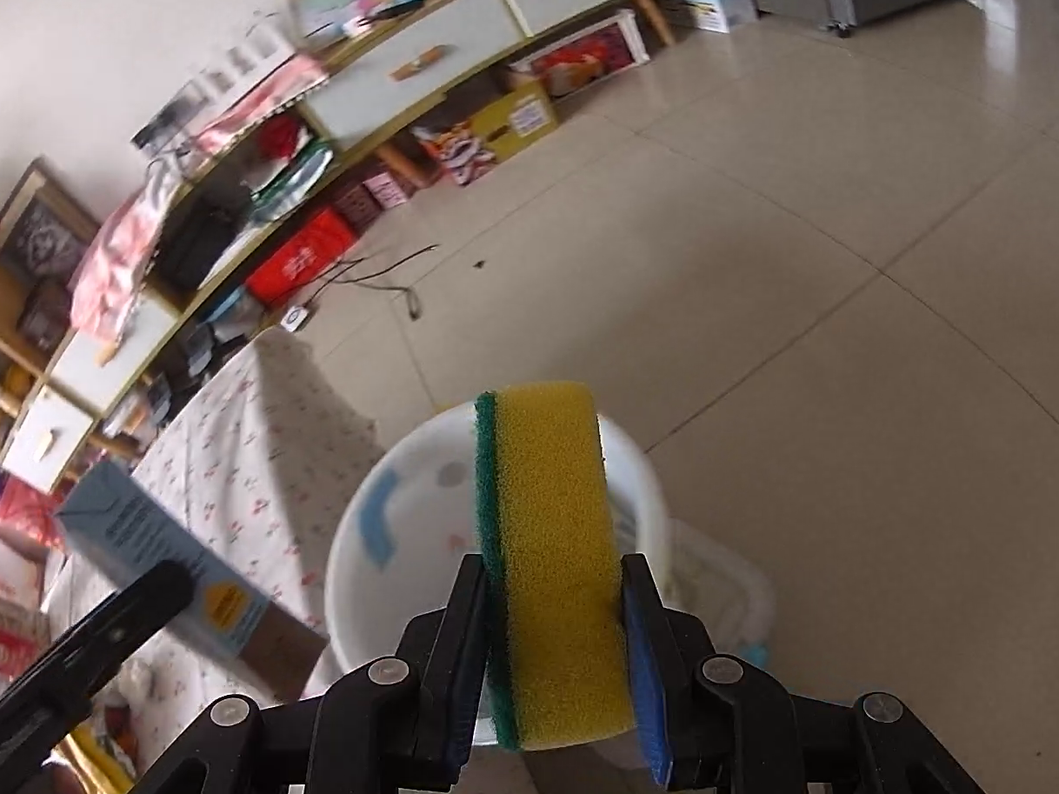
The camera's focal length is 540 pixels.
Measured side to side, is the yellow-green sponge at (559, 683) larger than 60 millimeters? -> no
